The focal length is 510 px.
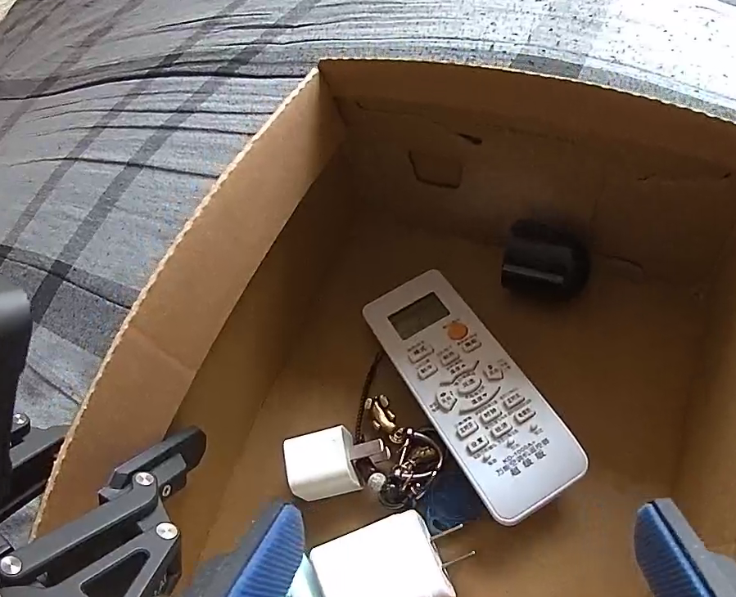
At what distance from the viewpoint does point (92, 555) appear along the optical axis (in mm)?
125

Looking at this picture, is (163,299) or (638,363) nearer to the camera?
(163,299)

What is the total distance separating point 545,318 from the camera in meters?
0.251

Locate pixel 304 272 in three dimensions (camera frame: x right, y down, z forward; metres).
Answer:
(-0.034, -0.014, 0.274)

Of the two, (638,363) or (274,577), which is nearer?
(274,577)

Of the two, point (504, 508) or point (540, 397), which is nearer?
point (504, 508)

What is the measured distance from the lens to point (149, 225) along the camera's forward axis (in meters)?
0.368

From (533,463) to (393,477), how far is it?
0.202ft

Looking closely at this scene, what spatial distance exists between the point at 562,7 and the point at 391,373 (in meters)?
0.412

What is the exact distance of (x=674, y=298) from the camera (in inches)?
9.34

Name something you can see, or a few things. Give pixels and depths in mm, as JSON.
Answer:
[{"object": "bed", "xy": [646, 7], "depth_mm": 410}]

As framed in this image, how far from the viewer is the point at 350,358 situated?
266 mm

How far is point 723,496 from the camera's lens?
125mm

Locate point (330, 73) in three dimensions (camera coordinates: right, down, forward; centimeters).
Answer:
(-2.3, -11.3, 23.6)

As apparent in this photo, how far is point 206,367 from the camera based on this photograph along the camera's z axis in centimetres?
21.4

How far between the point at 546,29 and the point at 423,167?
26.0cm

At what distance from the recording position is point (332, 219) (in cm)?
28.5

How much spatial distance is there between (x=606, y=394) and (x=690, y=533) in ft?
0.516
